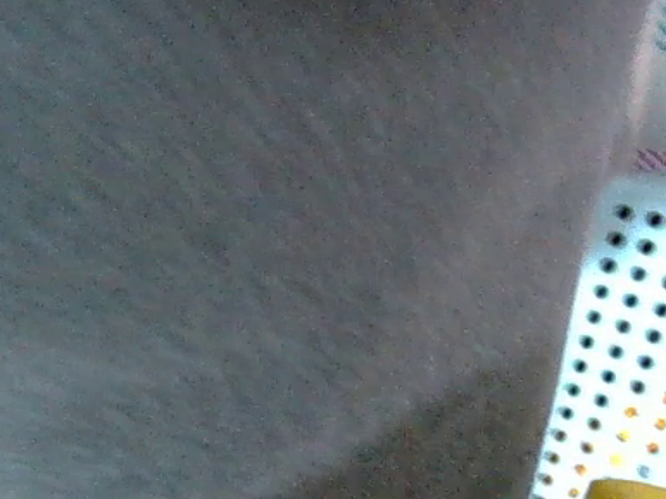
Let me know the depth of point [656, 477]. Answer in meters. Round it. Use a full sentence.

Looking through the camera, point [656, 477] is about 0.36 meters away.

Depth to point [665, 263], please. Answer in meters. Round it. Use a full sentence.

The depth of point [665, 263] is 0.35 meters.

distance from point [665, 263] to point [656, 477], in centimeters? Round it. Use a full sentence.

In the real scene, point [665, 263] and point [656, 477] are separated by 11 centimeters, point to point.

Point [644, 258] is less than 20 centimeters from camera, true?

no

